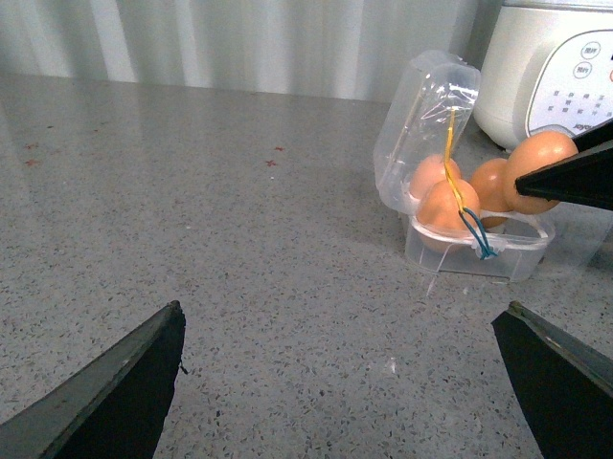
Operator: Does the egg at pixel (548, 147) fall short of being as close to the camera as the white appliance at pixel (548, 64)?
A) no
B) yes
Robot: A)
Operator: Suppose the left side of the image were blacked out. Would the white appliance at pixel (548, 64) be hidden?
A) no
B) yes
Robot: A)
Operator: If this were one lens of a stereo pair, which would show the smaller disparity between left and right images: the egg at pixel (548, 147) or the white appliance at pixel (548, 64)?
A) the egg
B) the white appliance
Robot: B)
